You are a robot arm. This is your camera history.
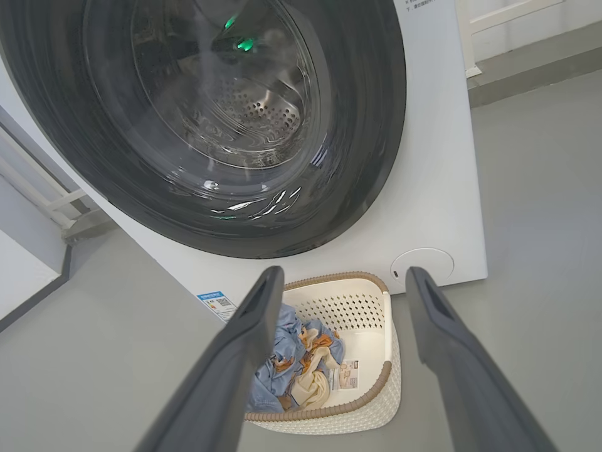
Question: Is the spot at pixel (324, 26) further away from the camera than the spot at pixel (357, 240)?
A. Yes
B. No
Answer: B

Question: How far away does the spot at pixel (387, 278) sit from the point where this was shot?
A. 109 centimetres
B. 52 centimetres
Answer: B

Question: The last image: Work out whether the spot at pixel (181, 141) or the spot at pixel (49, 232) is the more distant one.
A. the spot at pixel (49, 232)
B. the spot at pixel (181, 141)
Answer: A

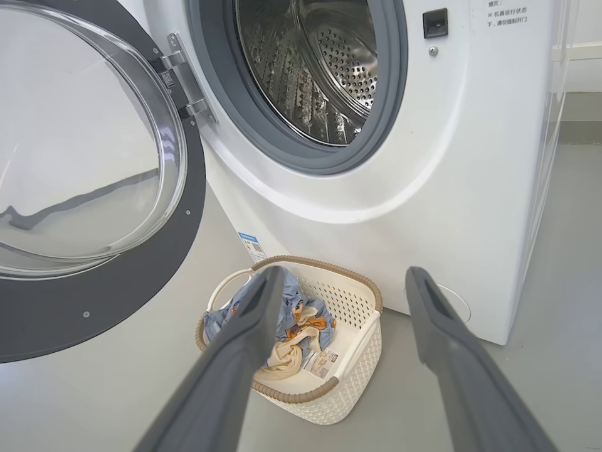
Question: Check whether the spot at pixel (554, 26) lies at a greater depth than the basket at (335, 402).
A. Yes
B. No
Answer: B

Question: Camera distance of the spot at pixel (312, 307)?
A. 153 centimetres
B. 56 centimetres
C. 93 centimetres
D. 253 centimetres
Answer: B

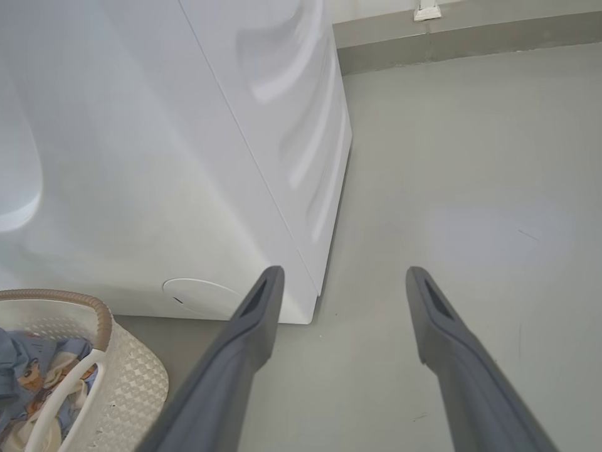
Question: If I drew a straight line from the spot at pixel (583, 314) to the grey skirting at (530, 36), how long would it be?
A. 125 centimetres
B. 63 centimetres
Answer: B

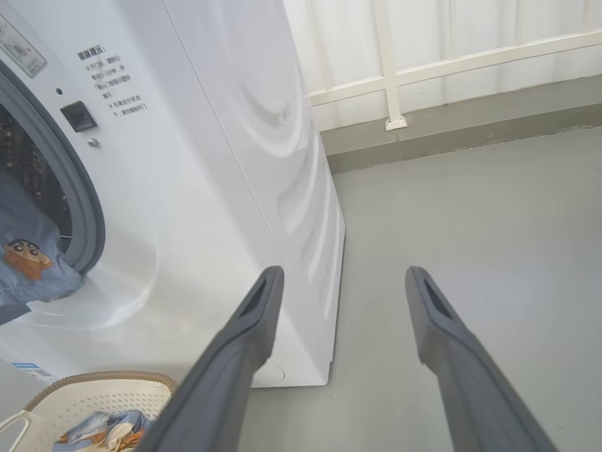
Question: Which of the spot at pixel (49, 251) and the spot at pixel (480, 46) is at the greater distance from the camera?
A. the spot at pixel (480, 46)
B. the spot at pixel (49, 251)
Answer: A

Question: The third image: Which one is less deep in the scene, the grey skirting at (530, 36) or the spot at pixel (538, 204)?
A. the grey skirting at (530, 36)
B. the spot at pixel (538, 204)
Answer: B

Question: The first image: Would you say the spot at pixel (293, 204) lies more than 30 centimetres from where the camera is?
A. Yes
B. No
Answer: A

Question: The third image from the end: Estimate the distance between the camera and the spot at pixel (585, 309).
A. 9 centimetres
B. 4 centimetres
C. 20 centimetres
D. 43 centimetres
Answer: D

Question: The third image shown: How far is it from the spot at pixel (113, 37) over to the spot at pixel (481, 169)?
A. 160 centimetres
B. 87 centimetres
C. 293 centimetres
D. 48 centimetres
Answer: D

